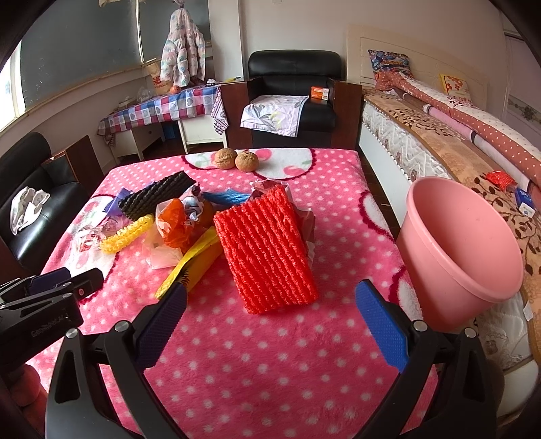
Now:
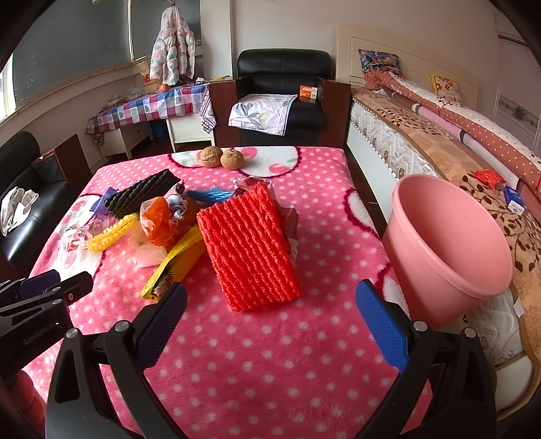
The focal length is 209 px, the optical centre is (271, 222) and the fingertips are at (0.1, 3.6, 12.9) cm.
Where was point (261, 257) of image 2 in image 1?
[279, 260]
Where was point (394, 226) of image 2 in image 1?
[409, 229]
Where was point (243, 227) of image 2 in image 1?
[261, 230]
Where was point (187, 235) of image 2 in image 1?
[203, 237]
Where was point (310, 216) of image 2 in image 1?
[325, 219]
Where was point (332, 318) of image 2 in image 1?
[348, 321]
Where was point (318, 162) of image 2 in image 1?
[332, 164]
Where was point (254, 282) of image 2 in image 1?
[271, 285]
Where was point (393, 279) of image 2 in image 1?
[408, 282]
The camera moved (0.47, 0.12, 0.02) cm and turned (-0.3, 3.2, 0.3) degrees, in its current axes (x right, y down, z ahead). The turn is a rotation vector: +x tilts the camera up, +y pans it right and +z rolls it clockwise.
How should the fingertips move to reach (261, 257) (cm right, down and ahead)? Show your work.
Same point in image 1: (279, 260)
Lens distortion: small
Corrected for the turn = (279, 260) rotated by (0.3, -3.2, -0.3) degrees = (268, 259)
Parallax in x = 268 - 261 = 7 px, too small to triangulate
Estimated depth ≈ 15.7 cm
Right of the camera = (x - centre x) × depth / focal length = (261 - 271) × 15.7 / 209 = -0.8 cm
Down from the camera = (y - centre y) × depth / focal length = (257 - 222) × 15.7 / 209 = 2.6 cm
Offset = (right, down, depth) - fingertips = (-0.8, 2.6, 15.7) - (0.1, 3.6, 12.9) = (-0.9, -1.0, 2.8) cm
Would closing now pinch that exact spot? no
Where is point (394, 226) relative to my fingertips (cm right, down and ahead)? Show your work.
Same point in image 1: (409, 229)
Lens distortion: too large to triangulate
Estimated depth ≈ 22.3 cm
Right of the camera ≈ 15.1 cm
Down from the camera ≈ 0.5 cm
Offset = (right, down, depth) - fingertips = (15.1, 0.5, 22.3) - (0.1, 3.6, 12.9) = (15.0, -3.1, 9.4) cm
Would closing now pinch that exact spot? no
